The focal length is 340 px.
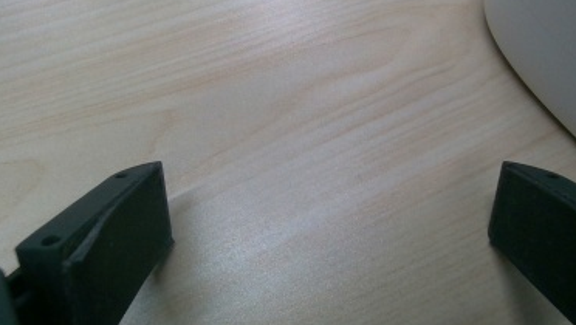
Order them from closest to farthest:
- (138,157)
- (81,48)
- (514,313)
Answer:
1. (514,313)
2. (138,157)
3. (81,48)

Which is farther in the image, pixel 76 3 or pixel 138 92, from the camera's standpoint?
pixel 76 3

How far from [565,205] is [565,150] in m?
0.063

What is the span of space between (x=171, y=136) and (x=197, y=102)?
1.6cm

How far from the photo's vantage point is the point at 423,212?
0.105 meters

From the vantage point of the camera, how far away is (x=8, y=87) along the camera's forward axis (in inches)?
4.97

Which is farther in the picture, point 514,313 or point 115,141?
point 115,141

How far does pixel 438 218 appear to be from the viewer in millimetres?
104

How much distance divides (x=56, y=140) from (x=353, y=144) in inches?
4.04

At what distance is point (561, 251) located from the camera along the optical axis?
0.068 meters

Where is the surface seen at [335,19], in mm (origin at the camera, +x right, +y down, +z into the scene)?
(20, -61, 140)

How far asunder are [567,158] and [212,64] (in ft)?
0.431

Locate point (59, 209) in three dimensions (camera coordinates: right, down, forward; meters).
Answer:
(-0.071, 0.015, 0.106)

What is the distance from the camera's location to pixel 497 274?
0.097 meters

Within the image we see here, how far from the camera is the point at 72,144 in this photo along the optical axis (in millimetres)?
116

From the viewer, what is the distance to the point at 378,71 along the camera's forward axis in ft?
0.421

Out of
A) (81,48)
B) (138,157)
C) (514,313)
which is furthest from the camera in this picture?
(81,48)

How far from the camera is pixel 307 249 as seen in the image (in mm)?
101

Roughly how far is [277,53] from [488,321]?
0.370ft

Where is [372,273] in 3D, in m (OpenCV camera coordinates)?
(0.024, 0.032, 0.097)

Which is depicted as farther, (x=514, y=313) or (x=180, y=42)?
(x=180, y=42)

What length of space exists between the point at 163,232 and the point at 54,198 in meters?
0.046

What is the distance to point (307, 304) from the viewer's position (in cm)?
9.4
